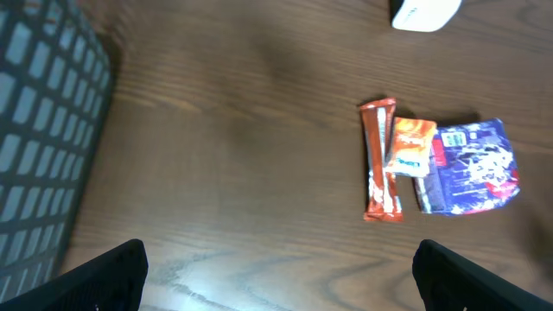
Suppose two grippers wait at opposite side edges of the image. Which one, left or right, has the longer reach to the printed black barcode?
left
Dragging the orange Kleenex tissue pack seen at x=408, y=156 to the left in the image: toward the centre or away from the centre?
toward the centre
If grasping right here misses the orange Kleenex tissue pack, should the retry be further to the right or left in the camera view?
right
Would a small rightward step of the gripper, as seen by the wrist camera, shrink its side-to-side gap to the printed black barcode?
yes
